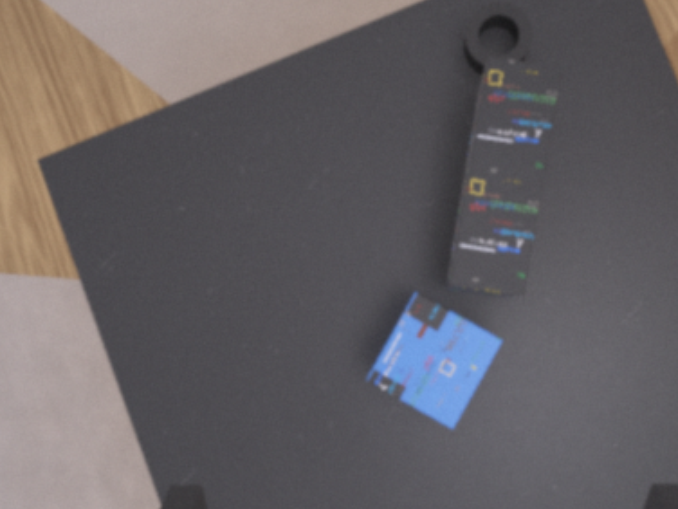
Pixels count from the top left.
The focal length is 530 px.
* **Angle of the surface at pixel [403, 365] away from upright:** 90 deg
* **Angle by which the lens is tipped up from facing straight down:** 10 deg
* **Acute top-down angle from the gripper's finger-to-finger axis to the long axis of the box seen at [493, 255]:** 81 deg
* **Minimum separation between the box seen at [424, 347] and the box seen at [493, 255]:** 0.6in
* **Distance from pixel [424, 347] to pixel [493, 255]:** 3.2in
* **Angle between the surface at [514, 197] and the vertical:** 90 deg
